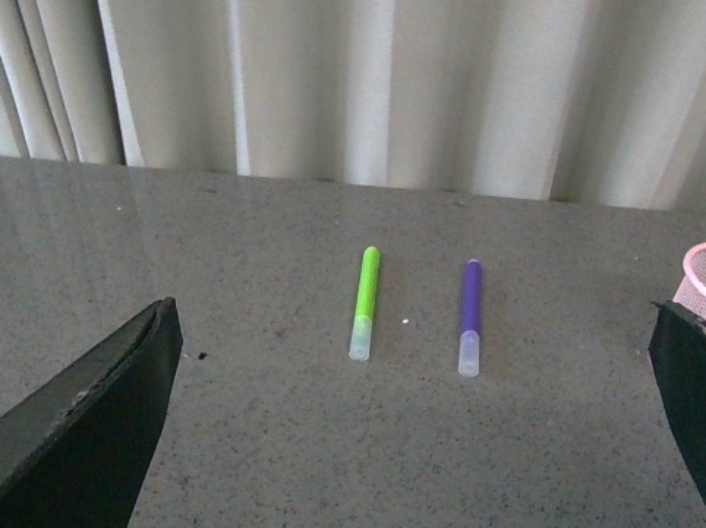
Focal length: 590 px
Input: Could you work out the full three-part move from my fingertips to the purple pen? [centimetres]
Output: right: 8.1 cm, down: 26.0 cm, forward: 26.4 cm
